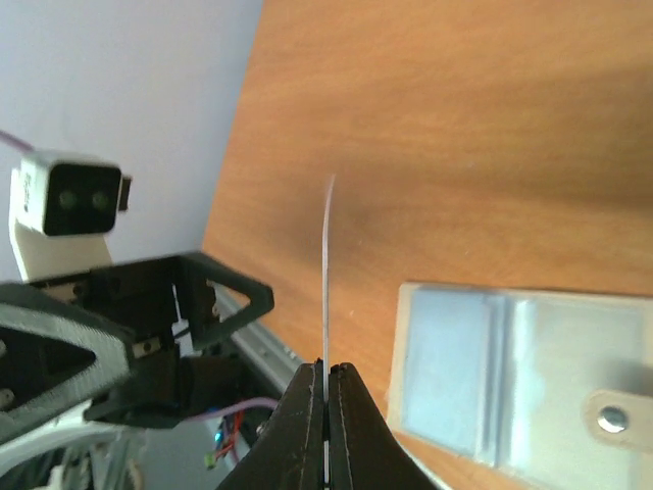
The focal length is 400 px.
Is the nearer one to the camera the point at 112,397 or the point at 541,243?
the point at 541,243

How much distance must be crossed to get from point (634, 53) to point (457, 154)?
0.352ft

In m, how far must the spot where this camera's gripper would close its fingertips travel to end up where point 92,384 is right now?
0.108

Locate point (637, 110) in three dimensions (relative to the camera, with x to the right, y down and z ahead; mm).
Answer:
(158, -66, 200)

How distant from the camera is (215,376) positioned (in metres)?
0.424

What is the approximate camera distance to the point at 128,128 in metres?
0.619

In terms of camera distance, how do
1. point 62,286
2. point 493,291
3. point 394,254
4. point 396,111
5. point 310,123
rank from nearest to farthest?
1. point 62,286
2. point 493,291
3. point 394,254
4. point 396,111
5. point 310,123

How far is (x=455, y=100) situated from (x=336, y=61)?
0.181 metres

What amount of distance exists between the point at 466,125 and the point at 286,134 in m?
0.257

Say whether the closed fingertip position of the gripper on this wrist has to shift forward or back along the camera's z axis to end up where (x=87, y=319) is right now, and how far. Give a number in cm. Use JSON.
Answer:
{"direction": "forward", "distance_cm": 5.9}

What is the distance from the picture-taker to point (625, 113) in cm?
20.3

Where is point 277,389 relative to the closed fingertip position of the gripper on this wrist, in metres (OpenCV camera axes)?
(-0.047, 0.113, 0.304)

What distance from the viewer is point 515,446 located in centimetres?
21.3

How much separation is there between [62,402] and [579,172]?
10.58 inches

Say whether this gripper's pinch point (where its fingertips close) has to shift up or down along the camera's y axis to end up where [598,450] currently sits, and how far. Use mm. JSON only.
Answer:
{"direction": "down", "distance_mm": 64}

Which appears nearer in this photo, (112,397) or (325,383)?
(325,383)

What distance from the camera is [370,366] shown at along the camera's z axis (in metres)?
0.315

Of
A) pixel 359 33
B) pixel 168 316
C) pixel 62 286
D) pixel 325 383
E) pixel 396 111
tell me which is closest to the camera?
pixel 325 383

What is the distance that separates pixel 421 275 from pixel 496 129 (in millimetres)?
110

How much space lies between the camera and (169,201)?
26.75 inches

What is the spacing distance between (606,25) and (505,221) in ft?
0.387

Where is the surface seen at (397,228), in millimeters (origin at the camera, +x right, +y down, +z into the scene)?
(58, -11, 316)

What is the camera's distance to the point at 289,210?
1.476 ft

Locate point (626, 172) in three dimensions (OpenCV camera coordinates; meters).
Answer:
(0.152, -0.035, 0.199)

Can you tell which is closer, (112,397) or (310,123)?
(112,397)

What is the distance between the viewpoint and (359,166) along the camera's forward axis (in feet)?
1.199

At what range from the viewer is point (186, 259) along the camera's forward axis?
26.0 cm
